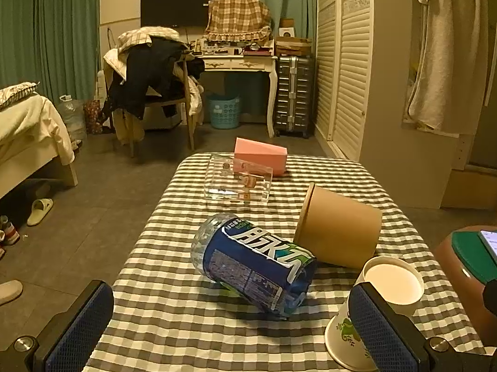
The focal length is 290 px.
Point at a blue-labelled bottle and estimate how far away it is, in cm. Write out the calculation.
Location: (237, 254)
Endpoints: (236, 292), (267, 231)
Apparent span = √((267 - 236)² + (292 - 231)²) = 68 px
Actual span ≈ 6.2 cm
Distance = focal length × actual span / apparent span = 290 × 6.2 / 68 = 26.4 cm
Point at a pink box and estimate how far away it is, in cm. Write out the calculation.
Location: (268, 155)
Endpoints: (234, 151), (285, 162)
Apparent span = √((285 - 234)² + (162 - 151)²) = 52 px
Actual span ≈ 9.3 cm
Distance = focal length × actual span / apparent span = 290 × 9.3 / 52 = 51.9 cm
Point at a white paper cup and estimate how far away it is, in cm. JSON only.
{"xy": [403, 287], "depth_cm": 17.6}
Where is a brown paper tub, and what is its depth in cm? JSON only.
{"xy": [340, 229], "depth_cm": 27.4}
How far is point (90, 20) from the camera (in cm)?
244.3
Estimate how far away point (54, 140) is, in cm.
134.9
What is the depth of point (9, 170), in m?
1.037
